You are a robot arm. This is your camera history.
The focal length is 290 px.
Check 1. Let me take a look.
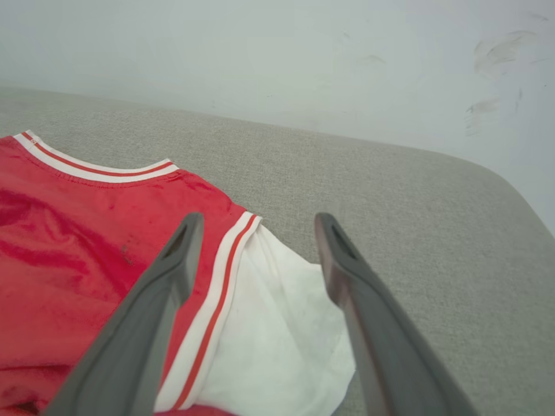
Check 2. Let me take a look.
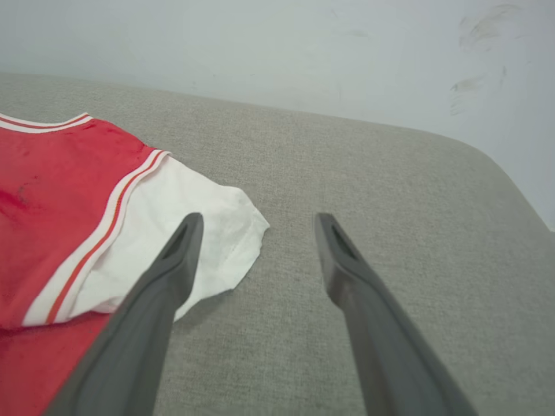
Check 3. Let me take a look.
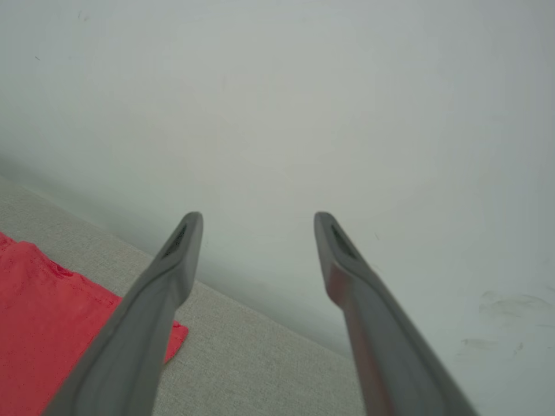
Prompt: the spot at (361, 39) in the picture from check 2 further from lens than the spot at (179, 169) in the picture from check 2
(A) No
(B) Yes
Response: B

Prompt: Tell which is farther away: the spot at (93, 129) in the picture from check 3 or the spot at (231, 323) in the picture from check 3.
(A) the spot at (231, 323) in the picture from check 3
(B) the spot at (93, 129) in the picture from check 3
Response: B

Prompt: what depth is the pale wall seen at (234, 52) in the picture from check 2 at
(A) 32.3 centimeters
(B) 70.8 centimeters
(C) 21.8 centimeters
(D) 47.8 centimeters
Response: D

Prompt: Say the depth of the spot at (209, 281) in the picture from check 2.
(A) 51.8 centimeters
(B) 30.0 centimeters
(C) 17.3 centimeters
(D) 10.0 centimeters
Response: C

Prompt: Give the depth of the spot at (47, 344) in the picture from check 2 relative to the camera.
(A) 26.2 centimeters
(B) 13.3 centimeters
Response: B

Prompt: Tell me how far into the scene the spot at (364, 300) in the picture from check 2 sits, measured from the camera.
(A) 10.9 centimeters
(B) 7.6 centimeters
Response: B

